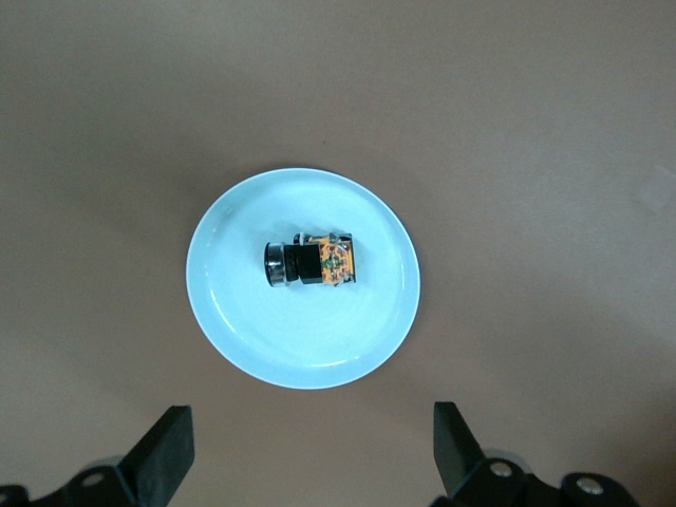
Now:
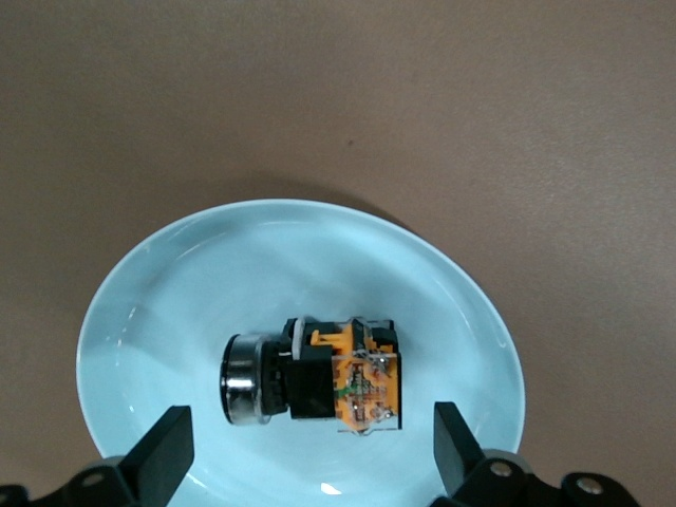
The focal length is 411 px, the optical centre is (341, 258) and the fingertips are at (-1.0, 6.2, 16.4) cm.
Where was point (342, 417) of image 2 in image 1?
[325, 277]
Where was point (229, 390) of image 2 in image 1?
[270, 267]
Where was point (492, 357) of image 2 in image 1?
[401, 247]
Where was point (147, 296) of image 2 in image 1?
[224, 223]
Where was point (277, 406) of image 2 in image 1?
[293, 276]
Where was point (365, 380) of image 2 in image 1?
[336, 256]
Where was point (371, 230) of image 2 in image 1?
[337, 184]
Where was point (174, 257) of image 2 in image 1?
[238, 203]
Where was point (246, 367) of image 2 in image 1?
[277, 256]
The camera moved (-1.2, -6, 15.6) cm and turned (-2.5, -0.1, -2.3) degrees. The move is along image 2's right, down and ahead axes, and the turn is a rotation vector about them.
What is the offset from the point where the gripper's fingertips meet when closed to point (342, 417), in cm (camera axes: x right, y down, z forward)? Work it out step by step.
Match in image 1: (325, 277)
Lens distortion: small
Corrected for the turn = (325, 277) rotated by (2.5, 0.1, 2.3) degrees = (325, 258)
Shift in y = 258 - 417 = -159 px
Pixels from centre = 258 - 258 = 0 px
Depth = (focal length * move down - pixels from centre * move ahead) / shift = (411 * (-6) - 0 * 15.6) / (-159) = (-2466 - 0) / (-159) = -2466 / (-159) = 15.5 cm
Right of the camera = (x - centre x) * depth / focal length = (342 - 341) * 15.5 / 411 = 0.0 cm
Down from the camera = (y - centre y) * depth / focal length = (417 - 258) * 15.5 / 411 = 6.0 cm
Offset = (right, down, depth) - fingertips = (0.0, 6.0, 15.5) - (-1.0, 6.2, 16.4) = (1.0, -0.2, -0.9) cm
Between the fingers? yes
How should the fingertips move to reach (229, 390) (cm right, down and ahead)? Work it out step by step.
Match in image 1: (270, 267)
Lens distortion: small
Corrected for the turn = (270, 267) rotated by (2.5, 0.1, 2.3) degrees = (271, 246)
Shift in y = 246 - 390 = -144 px
Pixels from centre = 246 - 258 = -12 px
Depth = (focal length * move down - pixels from centre * move ahead) / shift = (411 * (-6) - (-12) * 15.6) / (-144) = (-2466 - (-187.2)) / (-144) = -2278.8 / (-144) = 15.8 cm
Right of the camera = (x - centre x) * depth / focal length = (229 - 341) * 15.8 / 411 = -4.3 cm
Down from the camera = (y - centre y) * depth / focal length = (390 - 258) * 15.8 / 411 = 5.1 cm
Offset = (right, down, depth) - fingertips = (-4.3, 5.1, 15.8) - (-1.0, 6.2, 16.4) = (-3.3, -1.1, -0.6) cm
Between the fingers? maybe
